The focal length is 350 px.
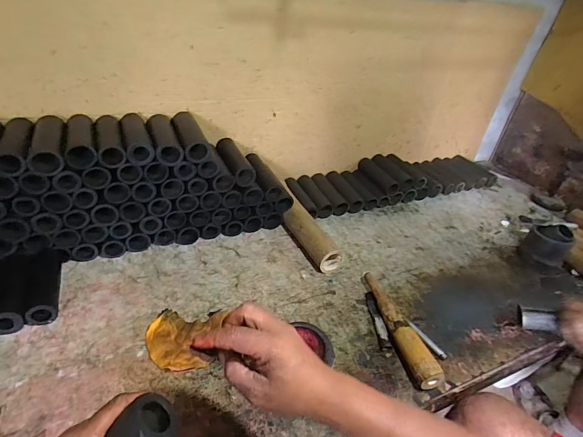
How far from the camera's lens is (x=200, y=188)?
0.854 m

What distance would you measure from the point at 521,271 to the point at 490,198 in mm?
445

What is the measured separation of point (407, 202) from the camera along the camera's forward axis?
121.3 centimetres

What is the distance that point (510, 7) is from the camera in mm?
1053

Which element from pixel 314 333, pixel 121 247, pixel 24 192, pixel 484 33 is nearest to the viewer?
pixel 314 333

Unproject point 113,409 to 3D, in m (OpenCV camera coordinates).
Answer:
(-0.178, 0.191, 0.346)

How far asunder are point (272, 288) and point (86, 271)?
1.418 feet

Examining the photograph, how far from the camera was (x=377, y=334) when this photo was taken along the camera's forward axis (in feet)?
2.389

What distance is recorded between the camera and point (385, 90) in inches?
44.56

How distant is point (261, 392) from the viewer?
1.072 feet

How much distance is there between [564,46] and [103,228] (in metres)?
1.577

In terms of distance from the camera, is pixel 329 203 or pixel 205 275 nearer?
pixel 205 275

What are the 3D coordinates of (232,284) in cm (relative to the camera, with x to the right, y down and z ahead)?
(-13.6, 15.2, 80.3)

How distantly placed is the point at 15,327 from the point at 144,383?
26.9 cm

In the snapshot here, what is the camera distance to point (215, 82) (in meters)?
0.905

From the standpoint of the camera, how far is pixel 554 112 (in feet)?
4.132

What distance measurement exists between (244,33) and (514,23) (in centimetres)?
88.5

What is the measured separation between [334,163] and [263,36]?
1.560 feet

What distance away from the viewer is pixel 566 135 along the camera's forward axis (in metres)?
1.234

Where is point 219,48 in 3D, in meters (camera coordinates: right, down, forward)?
(-0.179, -0.423, 0.861)

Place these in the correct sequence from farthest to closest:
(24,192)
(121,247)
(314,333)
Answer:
(121,247), (24,192), (314,333)

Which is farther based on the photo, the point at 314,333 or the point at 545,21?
the point at 545,21

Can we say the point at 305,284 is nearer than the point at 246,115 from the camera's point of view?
Yes
